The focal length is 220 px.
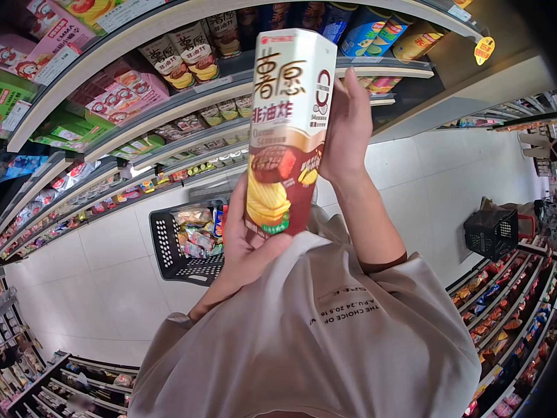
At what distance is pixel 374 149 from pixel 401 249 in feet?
4.656

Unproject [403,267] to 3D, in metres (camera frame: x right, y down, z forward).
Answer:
(0.198, 0.087, 0.286)

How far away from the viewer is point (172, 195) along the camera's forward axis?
141.7 centimetres

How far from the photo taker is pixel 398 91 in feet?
2.437

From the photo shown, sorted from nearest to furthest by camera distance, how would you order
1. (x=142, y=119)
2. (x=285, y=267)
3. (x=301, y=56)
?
1. (x=301, y=56)
2. (x=285, y=267)
3. (x=142, y=119)

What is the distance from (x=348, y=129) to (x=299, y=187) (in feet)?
0.243

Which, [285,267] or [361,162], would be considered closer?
[361,162]

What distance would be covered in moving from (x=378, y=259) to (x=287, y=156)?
0.238 metres

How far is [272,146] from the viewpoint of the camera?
183 millimetres

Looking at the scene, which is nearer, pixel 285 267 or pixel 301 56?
pixel 301 56

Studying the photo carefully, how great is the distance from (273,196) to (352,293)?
0.157 m

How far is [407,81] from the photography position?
67.0 cm

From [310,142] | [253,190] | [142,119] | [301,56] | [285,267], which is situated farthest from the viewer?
[142,119]

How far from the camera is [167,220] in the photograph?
3.643 feet

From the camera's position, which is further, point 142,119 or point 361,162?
point 142,119

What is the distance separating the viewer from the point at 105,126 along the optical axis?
1.278 feet

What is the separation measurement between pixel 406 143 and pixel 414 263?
160.3 centimetres

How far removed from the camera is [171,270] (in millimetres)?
1014

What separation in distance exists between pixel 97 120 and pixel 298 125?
1.693 ft

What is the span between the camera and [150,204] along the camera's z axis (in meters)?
1.402

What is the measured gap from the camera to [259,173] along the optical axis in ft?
0.666

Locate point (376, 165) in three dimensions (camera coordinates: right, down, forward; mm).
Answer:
(781, -352, 1560)

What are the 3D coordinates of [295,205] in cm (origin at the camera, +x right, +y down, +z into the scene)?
(1.8, -0.4, 21.7)
